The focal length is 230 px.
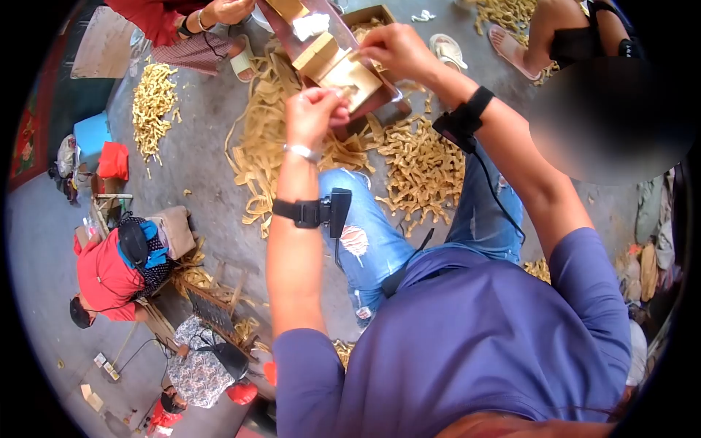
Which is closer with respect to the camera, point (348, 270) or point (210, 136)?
point (348, 270)

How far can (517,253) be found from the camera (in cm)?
37.4

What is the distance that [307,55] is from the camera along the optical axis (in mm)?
263

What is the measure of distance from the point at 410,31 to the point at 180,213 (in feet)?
4.183

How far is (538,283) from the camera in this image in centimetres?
17.2

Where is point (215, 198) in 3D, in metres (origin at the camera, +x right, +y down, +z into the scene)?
(-0.684, -0.087, 1.015)

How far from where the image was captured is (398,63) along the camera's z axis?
230mm

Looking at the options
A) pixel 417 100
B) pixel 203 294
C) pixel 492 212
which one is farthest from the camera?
pixel 203 294

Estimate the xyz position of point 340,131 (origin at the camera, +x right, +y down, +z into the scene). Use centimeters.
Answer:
(-2.4, -26.4, 67.8)

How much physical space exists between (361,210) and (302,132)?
0.159 metres

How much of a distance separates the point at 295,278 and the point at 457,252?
0.293 metres

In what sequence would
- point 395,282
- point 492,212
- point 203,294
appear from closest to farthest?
point 492,212 → point 395,282 → point 203,294

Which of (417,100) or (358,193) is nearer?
(358,193)

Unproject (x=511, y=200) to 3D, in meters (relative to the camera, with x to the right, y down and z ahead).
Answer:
(0.293, -0.026, 0.322)

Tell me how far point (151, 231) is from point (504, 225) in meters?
1.412

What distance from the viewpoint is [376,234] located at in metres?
0.386

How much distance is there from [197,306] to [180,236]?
39.1 centimetres

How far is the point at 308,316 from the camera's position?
28.5cm

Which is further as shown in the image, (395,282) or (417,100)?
(417,100)

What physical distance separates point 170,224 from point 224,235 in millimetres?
330

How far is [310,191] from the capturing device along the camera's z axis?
29.4 cm

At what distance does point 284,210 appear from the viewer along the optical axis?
28.3 cm

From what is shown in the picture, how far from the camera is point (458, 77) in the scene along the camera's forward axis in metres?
0.210
